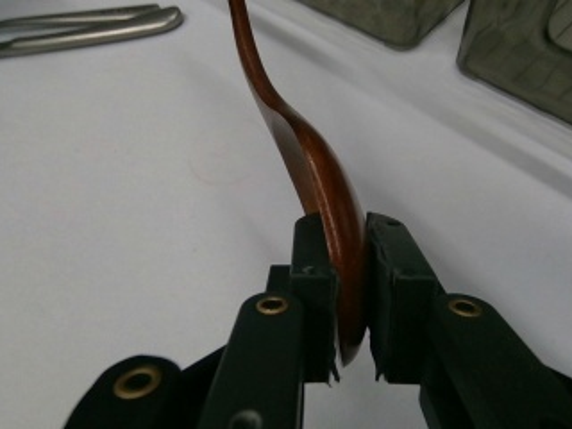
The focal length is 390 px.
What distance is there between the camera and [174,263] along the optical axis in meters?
0.161

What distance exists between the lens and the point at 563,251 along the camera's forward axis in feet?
0.431

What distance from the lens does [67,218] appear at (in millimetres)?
184

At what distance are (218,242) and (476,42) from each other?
0.140 meters

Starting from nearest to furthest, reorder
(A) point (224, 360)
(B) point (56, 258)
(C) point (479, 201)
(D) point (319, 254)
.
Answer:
(A) point (224, 360) → (D) point (319, 254) → (C) point (479, 201) → (B) point (56, 258)

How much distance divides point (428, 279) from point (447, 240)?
83 mm

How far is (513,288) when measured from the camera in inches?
5.10

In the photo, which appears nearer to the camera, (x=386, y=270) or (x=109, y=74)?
(x=386, y=270)

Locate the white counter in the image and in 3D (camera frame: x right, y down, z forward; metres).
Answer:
(92, 269), at (-0.081, 0.023, 0.168)

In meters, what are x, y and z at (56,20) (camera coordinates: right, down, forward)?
(-0.147, -0.125, 0.257)

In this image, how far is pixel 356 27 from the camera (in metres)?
0.207

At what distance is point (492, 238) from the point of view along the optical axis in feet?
0.458

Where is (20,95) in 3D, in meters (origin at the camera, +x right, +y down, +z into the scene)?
(-0.156, -0.070, 0.236)

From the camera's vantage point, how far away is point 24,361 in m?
0.154

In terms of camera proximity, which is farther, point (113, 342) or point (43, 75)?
point (43, 75)

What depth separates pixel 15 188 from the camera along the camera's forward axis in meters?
0.201

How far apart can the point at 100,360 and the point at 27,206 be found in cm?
9.2

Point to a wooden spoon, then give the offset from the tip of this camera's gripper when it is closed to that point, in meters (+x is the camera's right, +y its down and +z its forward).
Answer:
[317,170], offset (-0.008, -0.017, -0.023)

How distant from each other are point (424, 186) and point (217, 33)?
15.3cm
